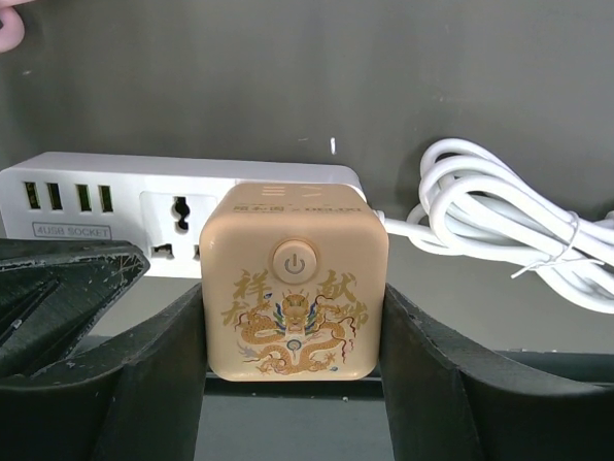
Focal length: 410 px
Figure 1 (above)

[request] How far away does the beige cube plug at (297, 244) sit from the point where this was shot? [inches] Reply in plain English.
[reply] The z-distance from the camera to the beige cube plug at (297, 244) is 4.6 inches.
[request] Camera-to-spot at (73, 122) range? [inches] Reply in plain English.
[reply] The depth of the spot at (73, 122) is 7.5 inches.
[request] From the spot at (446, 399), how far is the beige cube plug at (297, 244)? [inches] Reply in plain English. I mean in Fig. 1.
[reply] The vector from the spot at (446, 399) to the beige cube plug at (297, 244) has a length of 2.2 inches.
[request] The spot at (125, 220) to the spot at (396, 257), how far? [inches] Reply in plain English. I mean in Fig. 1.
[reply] The vector from the spot at (125, 220) to the spot at (396, 257) has a length of 5.4 inches.
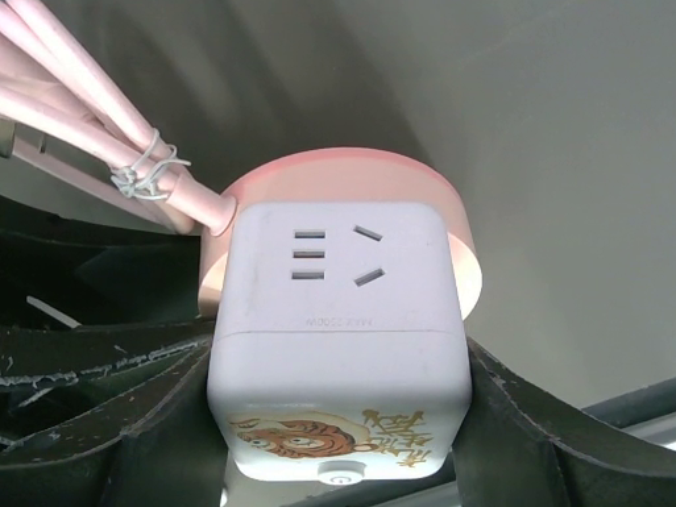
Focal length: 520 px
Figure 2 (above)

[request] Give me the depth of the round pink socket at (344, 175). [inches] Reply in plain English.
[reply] Relative to the camera, the round pink socket at (344, 175) sits at a depth of 6.2 inches.
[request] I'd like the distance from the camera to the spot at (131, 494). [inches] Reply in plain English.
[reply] The z-distance from the camera to the spot at (131, 494) is 2.7 inches.
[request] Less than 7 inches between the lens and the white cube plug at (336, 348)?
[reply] yes
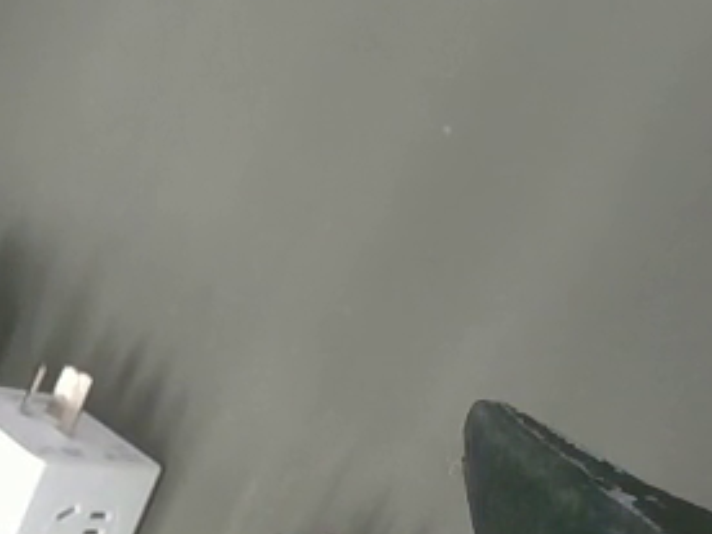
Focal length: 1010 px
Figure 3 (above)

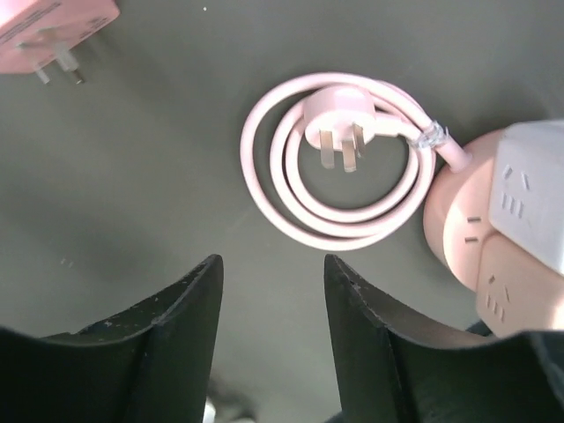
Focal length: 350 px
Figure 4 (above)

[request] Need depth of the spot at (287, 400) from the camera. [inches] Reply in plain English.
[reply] The range from the camera to the spot at (287, 400) is 11.1 inches.
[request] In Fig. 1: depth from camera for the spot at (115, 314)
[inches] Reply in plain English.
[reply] From the lens, the spot at (115, 314) is about 9.1 inches away.
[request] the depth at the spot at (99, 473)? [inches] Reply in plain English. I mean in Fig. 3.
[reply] Along the camera's viewing axis, the spot at (99, 473) is 12.0 inches out.
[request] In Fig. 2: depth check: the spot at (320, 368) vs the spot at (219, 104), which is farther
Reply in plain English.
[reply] Of the spot at (320, 368) and the spot at (219, 104), the one farther from the camera is the spot at (219, 104).
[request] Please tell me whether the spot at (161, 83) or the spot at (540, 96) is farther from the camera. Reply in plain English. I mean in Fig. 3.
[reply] Between the spot at (161, 83) and the spot at (540, 96), the one lying at greater depth is the spot at (161, 83).
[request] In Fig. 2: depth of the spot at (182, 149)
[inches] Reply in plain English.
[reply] The spot at (182, 149) lies at roughly 9.2 inches from the camera.
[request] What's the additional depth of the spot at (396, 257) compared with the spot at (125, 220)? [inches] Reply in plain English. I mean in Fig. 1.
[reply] Relative to the spot at (125, 220), the spot at (396, 257) is further back by 1.7 inches.
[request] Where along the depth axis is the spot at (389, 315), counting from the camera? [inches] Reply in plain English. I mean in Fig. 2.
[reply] The picture puts the spot at (389, 315) at a depth of 4.3 inches.
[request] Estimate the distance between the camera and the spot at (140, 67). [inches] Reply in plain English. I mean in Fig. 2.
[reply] Looking through the camera, the spot at (140, 67) is about 8.7 inches away.
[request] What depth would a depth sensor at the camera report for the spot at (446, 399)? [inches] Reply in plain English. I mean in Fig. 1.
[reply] The distance between the lens and the spot at (446, 399) is 3.1 inches.
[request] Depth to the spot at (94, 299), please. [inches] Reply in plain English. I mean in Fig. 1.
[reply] The spot at (94, 299) lies at roughly 6.3 inches from the camera.
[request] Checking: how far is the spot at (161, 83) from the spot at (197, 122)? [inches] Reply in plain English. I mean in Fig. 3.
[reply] Measured point to point, the spot at (161, 83) and the spot at (197, 122) are 1.0 inches apart.
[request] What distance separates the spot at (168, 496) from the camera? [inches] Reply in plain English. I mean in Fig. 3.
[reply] Looking through the camera, the spot at (168, 496) is about 12.8 inches away.
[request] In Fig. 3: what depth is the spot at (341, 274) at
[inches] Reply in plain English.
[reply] The spot at (341, 274) is at a depth of 12.2 inches.
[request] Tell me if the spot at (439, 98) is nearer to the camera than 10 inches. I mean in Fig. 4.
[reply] yes
